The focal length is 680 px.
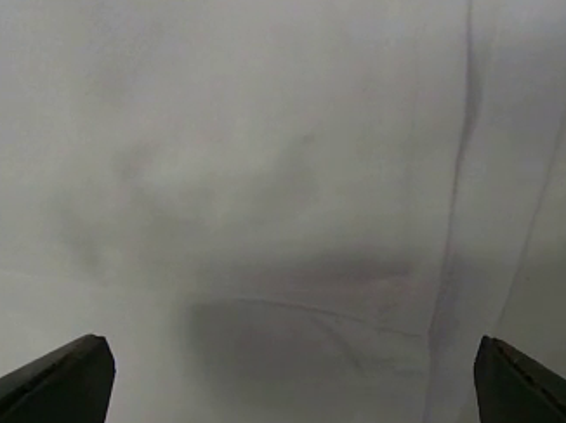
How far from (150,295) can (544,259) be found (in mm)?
102

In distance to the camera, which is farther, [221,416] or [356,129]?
[221,416]

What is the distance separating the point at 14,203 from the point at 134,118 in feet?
0.14

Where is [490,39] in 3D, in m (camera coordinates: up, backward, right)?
(0.037, -0.147, 0.044)

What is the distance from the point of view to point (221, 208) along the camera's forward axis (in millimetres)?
173

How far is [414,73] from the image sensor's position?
153 millimetres

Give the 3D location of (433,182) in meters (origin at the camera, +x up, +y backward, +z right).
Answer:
(0.007, -0.159, 0.035)

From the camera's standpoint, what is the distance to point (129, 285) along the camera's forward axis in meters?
0.19

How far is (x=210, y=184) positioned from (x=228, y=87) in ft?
0.08

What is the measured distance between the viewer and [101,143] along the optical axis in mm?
175

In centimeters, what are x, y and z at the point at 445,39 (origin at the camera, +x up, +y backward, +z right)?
(3.7, -14.9, 3.5)

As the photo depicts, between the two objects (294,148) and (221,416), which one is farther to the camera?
(221,416)

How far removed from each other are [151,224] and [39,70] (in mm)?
46

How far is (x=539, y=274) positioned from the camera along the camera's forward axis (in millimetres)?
159

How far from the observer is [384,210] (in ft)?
0.54

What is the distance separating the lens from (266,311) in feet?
0.59

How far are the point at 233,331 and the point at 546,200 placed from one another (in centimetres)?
8.7

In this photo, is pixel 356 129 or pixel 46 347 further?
pixel 46 347

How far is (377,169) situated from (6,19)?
9.6cm

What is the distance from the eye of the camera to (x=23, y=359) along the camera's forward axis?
0.664ft

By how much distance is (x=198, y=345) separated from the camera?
7.35 inches
